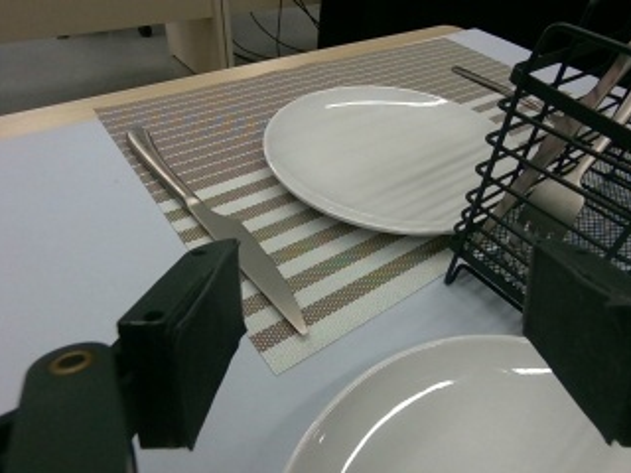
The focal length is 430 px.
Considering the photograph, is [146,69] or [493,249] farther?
[146,69]

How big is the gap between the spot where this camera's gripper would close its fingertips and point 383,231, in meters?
0.170

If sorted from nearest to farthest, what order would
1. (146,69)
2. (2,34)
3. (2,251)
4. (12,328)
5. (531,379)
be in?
(531,379)
(12,328)
(2,251)
(2,34)
(146,69)

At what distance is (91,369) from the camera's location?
63 mm

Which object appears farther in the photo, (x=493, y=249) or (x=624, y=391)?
(x=493, y=249)

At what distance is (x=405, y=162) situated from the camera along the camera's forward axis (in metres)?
0.329

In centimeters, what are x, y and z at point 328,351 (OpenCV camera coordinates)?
(0.7, 5.8, 21.5)

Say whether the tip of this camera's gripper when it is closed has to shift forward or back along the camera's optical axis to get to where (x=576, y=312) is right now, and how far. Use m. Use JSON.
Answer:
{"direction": "back", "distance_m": 0.035}

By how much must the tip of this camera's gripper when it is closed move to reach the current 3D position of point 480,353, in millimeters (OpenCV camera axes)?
(57, 47, 79)

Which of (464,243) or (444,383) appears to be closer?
(444,383)

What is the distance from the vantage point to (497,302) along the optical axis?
0.787 ft

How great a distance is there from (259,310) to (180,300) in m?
0.164

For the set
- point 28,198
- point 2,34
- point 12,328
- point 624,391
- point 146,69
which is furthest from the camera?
point 146,69

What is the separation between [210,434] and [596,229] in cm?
27.7

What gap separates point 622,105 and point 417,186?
0.142 m

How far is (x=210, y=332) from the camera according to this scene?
0.079 metres

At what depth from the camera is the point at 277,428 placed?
0.187 m

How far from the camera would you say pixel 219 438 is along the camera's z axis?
18.4cm

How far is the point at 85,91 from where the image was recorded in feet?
6.116

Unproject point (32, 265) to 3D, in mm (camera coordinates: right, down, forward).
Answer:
(-158, 16, 252)

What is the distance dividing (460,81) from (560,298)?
441mm

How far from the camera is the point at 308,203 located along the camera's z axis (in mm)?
273

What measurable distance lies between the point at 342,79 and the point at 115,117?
22.2 centimetres

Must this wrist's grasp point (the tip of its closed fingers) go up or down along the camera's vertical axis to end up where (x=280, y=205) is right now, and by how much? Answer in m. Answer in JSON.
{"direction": "up", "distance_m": 0.029}

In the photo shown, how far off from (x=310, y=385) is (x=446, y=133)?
0.838 feet

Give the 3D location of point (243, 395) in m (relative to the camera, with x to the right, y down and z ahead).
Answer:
(-0.032, 0.073, 0.198)

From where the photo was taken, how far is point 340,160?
12.92 inches
